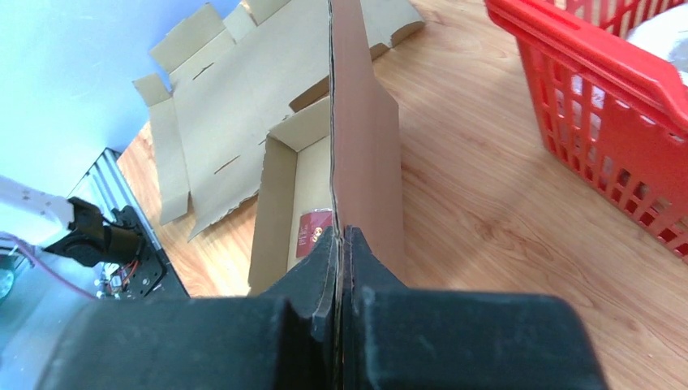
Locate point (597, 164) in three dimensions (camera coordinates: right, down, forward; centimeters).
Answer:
(21.6, -2.4, 29.0)

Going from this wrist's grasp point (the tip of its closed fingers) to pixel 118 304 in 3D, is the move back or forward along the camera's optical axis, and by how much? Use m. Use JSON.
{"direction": "back", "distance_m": 0.116}

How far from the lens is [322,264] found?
0.324 feet

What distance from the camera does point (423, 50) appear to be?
499 mm

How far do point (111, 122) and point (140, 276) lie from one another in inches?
15.46

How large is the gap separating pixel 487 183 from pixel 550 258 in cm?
10.3

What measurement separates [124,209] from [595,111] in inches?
29.95

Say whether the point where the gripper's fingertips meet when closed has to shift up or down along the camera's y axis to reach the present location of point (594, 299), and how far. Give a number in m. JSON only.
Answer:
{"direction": "down", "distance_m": 0.083}

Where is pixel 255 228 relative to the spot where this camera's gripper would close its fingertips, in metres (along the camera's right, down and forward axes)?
(-0.104, 0.028, 0.303)

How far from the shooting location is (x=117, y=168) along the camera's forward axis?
0.761 metres

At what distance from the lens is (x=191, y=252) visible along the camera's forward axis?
58.1cm

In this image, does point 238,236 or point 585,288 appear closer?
point 585,288

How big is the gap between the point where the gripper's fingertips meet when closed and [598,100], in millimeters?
199

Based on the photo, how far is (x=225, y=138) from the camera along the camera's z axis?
24.79 inches

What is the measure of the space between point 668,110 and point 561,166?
0.249 meters

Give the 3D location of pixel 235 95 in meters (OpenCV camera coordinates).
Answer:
(-0.197, -0.183, 0.653)

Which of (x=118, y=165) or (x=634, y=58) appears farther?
(x=118, y=165)

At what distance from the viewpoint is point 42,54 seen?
641mm

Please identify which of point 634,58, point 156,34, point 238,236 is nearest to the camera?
point 634,58

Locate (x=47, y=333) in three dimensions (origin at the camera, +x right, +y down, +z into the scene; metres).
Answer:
(-0.580, 0.278, 0.682)

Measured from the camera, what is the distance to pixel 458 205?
0.410 m

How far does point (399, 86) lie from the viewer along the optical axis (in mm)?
498

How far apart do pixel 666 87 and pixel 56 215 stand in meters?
0.639

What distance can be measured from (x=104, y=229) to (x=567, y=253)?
649mm

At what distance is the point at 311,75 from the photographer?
0.580 m

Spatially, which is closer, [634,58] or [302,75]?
[634,58]

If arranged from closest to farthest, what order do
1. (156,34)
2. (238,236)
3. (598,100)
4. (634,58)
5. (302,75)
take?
1. (634,58)
2. (598,100)
3. (238,236)
4. (302,75)
5. (156,34)
